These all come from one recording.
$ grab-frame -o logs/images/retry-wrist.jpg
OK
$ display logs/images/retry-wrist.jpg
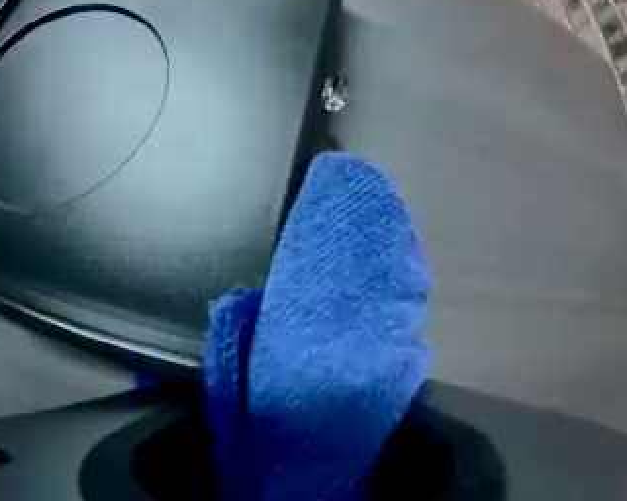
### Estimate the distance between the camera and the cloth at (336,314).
approximately 76 millimeters

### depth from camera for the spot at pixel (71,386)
approximately 126 millimeters

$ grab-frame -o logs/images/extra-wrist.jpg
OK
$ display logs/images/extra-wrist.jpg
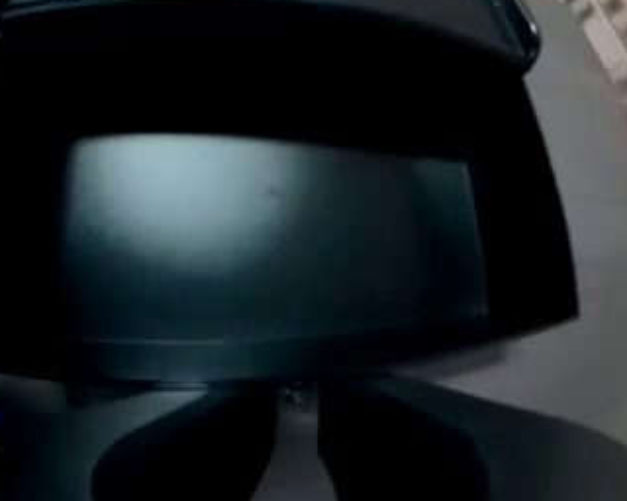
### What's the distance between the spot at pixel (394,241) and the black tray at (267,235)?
approximately 70 millimeters

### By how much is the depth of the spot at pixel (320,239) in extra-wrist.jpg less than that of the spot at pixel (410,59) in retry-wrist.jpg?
39 millimeters

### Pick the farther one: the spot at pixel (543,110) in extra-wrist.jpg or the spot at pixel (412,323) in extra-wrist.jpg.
the spot at pixel (543,110) in extra-wrist.jpg

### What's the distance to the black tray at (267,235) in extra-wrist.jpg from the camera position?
approximately 144 millimeters

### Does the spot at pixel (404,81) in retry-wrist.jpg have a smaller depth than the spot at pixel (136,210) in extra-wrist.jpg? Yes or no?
no

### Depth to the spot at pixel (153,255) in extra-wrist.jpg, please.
approximately 133 millimeters

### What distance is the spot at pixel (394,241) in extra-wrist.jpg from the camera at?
approximately 162 millimeters

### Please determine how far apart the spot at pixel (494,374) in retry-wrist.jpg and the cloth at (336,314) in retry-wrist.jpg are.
approximately 173 millimeters

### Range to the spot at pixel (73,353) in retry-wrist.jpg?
approximately 128 millimeters

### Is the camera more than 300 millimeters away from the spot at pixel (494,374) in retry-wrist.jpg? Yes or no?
no

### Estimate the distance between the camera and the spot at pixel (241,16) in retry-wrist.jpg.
approximately 93 millimeters

